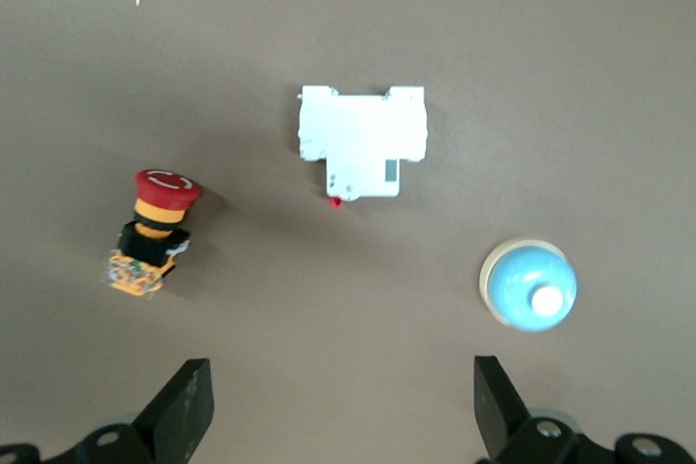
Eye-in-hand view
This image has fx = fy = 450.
Looking at the gripper, is the pale blue dome-shaped bell at column 526, row 276 off to its left or its right?
Answer:
Right.
Depth reading at the pale blue dome-shaped bell at column 526, row 276?
Answer:
29.3 cm.
